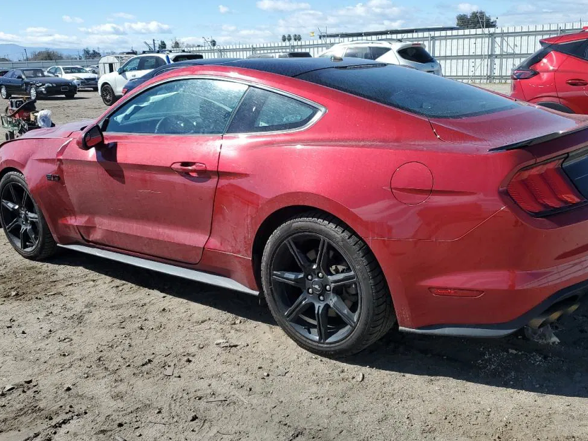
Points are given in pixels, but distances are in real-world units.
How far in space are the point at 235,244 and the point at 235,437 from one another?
118 cm

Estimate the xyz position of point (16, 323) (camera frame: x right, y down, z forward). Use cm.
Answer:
(-177, 66, 407)

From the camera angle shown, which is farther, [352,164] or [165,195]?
[165,195]

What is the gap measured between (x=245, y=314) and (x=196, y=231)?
0.65 m

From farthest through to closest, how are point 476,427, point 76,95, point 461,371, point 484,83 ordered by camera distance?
point 76,95, point 484,83, point 461,371, point 476,427

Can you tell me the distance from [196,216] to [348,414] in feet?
5.01

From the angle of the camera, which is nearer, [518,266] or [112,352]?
[518,266]

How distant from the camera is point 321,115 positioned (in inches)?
129

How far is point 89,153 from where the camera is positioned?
4408 millimetres

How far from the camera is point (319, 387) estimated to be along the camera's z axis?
3.11 m

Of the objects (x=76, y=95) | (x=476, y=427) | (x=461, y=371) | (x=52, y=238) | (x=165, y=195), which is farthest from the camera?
(x=76, y=95)

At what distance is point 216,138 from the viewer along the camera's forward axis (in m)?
3.67

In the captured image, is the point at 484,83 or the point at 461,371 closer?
the point at 461,371

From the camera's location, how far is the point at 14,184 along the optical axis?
204 inches

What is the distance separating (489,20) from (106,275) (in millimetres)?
25868

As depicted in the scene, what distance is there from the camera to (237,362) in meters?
3.41

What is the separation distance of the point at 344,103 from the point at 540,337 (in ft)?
5.40

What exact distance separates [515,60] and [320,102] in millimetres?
23508

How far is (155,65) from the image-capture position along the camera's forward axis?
21.1 metres

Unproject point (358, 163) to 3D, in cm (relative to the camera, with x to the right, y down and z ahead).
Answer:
(31, -27, 300)

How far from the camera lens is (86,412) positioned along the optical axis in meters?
2.99

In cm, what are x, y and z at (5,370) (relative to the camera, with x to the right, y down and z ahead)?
(-156, 81, 346)

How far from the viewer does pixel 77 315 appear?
4143mm
